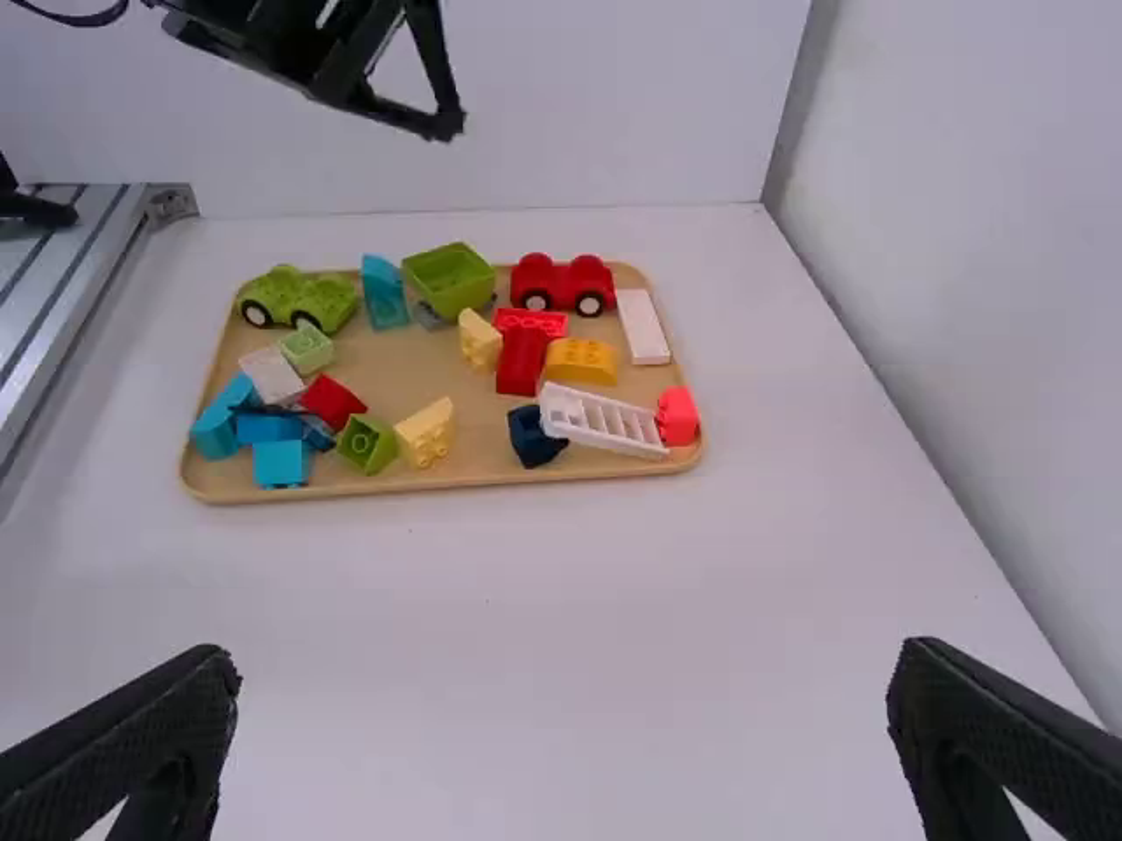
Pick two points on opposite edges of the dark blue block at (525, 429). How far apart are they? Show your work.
True size ~ 4.5 cm
Edges: (510, 411), (551, 459)
Size in the image = sqrt((551 - 510)**2 + (459 - 411)**2) = 63 px
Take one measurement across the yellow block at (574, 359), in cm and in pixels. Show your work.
True size ~ 5.7 cm
Edges: (547, 357), (617, 364)
Size in the image = sqrt((617 - 547)**2 + (364 - 357)**2) = 70 px
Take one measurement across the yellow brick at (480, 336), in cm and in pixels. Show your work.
True size ~ 4.2 cm
Edges: (480, 318), (480, 368)
Size in the image = 368 - 318 = 50 px
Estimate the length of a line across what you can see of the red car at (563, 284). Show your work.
True size ~ 9.2 cm
Edges: (510, 282), (612, 286)
Size in the image = sqrt((612 - 510)**2 + (286 - 282)**2) = 102 px
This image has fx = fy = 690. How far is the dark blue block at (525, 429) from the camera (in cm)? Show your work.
Distance from the camera = focal length * true size / size in the image = 690 * 4.5 / 63 = 49.3 cm
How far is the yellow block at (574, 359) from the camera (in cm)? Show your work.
Distance from the camera = focal length * true size / size in the image = 690 * 5.7 / 70 = 56.2 cm
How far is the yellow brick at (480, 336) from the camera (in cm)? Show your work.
Distance from the camera = focal length * true size / size in the image = 690 * 4.2 / 50 = 58.0 cm
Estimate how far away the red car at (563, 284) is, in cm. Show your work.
Distance from the camera = focal length * true size / size in the image = 690 * 9.2 / 102 = 62.2 cm
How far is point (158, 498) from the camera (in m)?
0.472
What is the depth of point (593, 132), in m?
0.722
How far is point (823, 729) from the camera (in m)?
0.384
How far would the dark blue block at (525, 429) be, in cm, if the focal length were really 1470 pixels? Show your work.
Distance from the camera = focal length * true size / size in the image = 1470 * 4.5 / 63 = 105.0 cm
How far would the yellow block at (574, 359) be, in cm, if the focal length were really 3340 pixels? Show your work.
Distance from the camera = focal length * true size / size in the image = 3340 * 5.7 / 70 = 272.0 cm
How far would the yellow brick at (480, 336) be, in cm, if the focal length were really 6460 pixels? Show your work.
Distance from the camera = focal length * true size / size in the image = 6460 * 4.2 / 50 = 542.6 cm
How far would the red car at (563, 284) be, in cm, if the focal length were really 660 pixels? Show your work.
Distance from the camera = focal length * true size / size in the image = 660 * 9.2 / 102 = 59.5 cm
